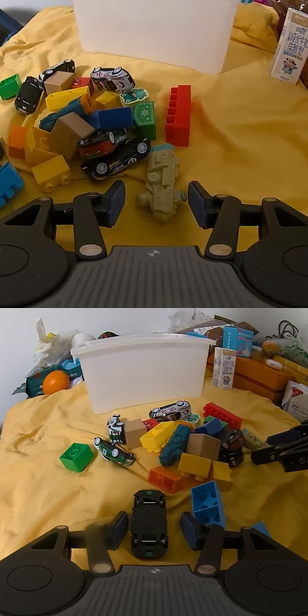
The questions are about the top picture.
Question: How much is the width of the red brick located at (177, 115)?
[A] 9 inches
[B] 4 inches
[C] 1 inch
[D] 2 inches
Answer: [C]

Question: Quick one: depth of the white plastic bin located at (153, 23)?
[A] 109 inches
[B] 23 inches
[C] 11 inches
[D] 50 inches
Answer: [C]

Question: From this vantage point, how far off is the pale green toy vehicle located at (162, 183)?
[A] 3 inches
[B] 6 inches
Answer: [B]

